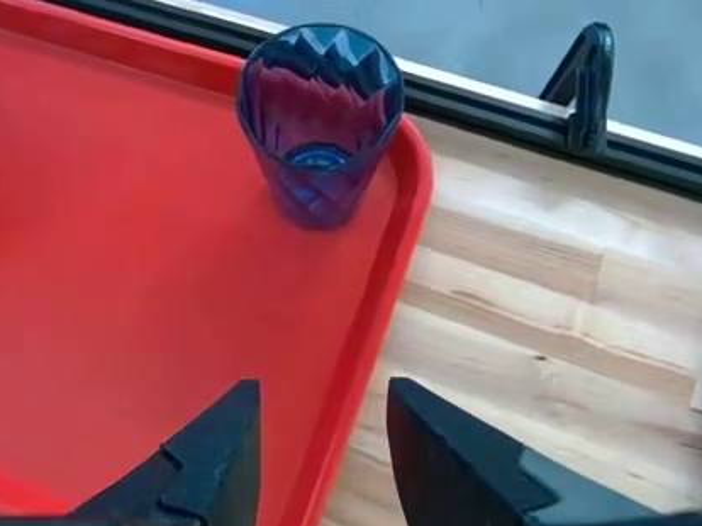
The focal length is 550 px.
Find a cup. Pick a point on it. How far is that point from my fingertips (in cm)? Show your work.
Where the fingertips would meet: pixel (331, 400), depth ≈ 10.9 cm
Cup: pixel (319, 119), depth ≈ 37.0 cm
Forward = object depth - fingertip depth = 37.0 - 10.9 = 26.1 cm
Right of the fingertips ≈ 1.7 cm
Down from the fingertips ≈ -14.5 cm
Straight-line distance = √(forward² + right² + down²) = √(26.1² + 1.7² + (-14.5)²) = 29.9 cm
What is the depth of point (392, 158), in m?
0.401
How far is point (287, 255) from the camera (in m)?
0.392
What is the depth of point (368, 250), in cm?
38.9
